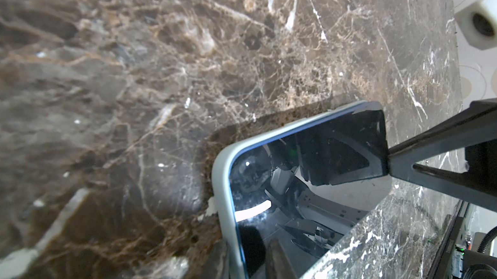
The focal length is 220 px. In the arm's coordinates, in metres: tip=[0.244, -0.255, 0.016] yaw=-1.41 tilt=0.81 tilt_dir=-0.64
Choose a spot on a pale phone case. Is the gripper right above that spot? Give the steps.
Pale phone case: at (221, 191)
Going straight down, the gripper lands at: (244, 254)
Offset right in the image ≈ -0.012 m
Offset up in the image ≈ 0.026 m
Image right, in the arm's axes = (cos(yaw), sin(yaw)) = (cos(-1.41), sin(-1.41)) = (0.160, -0.987)
Image up, in the arm's axes = (-sin(yaw), cos(yaw)) = (0.987, 0.160)
Move = offset right · image right + offset up · image up = -0.012 · (0.160, -0.987) + 0.026 · (0.987, 0.160) = (0.024, 0.016) m
Goal = tip + move = (0.244, -0.255) + (0.024, 0.016) = (0.268, -0.239) m
Distance to move = √(0.024² + 0.016²) = 0.029 m
Lined up (within 0.02 m)? 0.029 ≥ 0.02, so no
